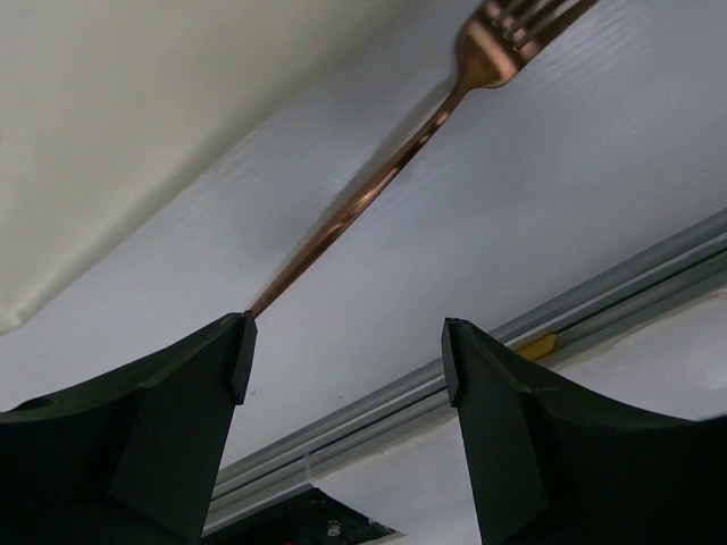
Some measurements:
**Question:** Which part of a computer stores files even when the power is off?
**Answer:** The hard drive or SSD

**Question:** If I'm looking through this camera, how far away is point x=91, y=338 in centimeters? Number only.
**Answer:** 22.7

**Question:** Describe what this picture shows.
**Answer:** A copper-coloured fork lies on a pale surface beside a cream-coloured item, with a grey metal rail and two dark gripper fingers in the foreground.

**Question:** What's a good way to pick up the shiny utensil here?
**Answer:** Grip it across the middle of its thin handle, keeping clear of the surface below.

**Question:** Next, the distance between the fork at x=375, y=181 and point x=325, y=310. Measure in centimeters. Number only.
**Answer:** 7.5

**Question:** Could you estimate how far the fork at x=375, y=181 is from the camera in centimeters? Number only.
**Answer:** 18.2

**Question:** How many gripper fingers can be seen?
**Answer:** There are two gripper fingers.

